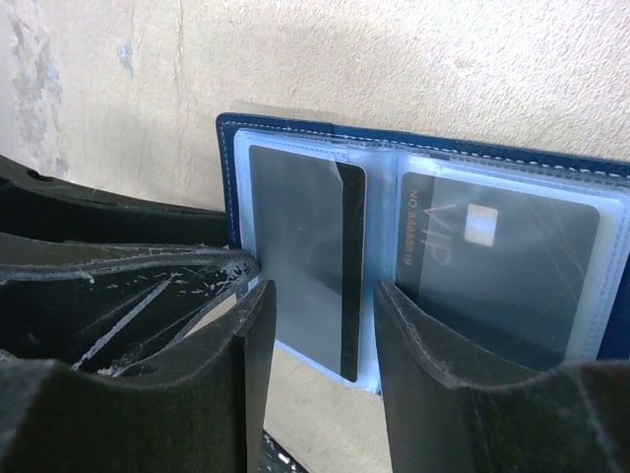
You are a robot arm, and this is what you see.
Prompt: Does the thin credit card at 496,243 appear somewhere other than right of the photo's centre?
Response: no

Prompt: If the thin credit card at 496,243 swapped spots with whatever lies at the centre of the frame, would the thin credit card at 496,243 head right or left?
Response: left

